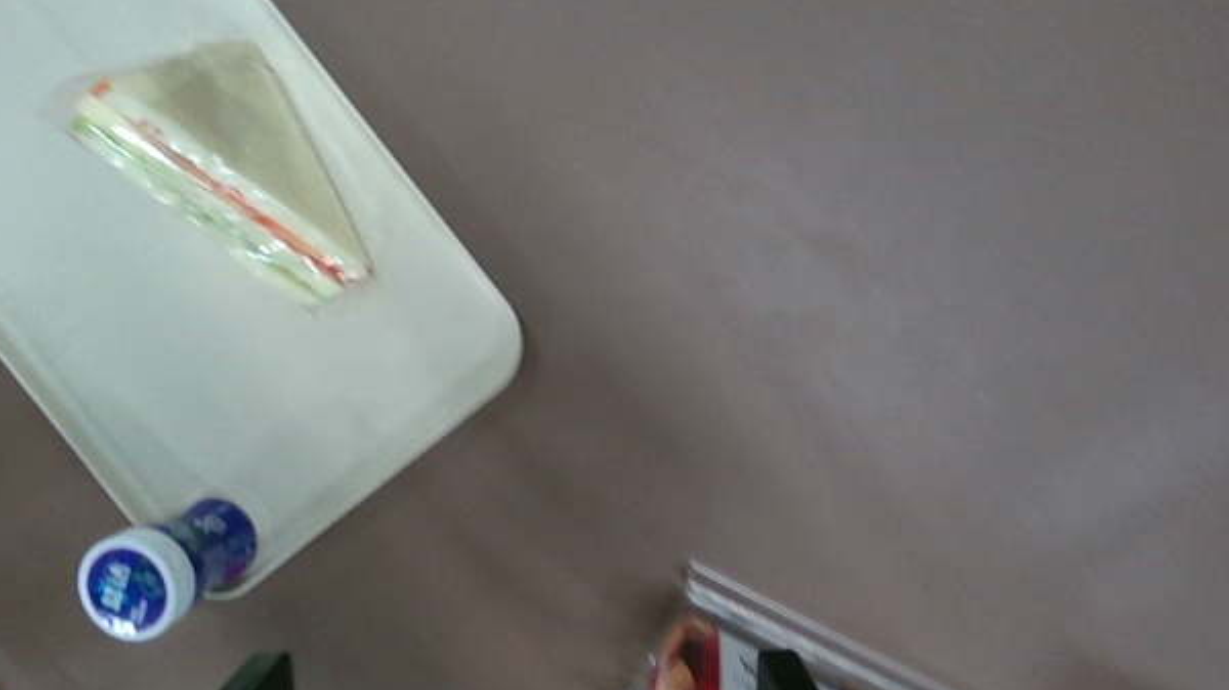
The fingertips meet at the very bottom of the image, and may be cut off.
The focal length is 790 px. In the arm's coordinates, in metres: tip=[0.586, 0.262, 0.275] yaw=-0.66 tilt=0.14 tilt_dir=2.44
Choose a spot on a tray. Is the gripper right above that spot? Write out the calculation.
Tray: pixel (193, 385)
Going straight down, the gripper lands at: (642, 421)
Gap right in the image: about -0.266 m
Gap up in the image: about 0.020 m
Image right, in the arm's axes = (cos(yaw), sin(yaw)) = (cos(-0.66), sin(-0.66)) = (0.790, -0.613)
Image up, in the arm's axes = (-sin(yaw), cos(yaw)) = (0.613, 0.790)
Move = gap right * image right + gap up * image up = -0.266 * (0.790, -0.613) + 0.020 * (0.613, 0.790) = (-0.198, 0.179) m
Goal = tip + move = (0.586, 0.262) + (-0.198, 0.179) = (0.388, 0.441) m
Distance to move = sqrt((-0.198)^2 + 0.179^2) = 0.267 m
Lined up (within 0.02 m)? 0.267 >= 0.02, so no
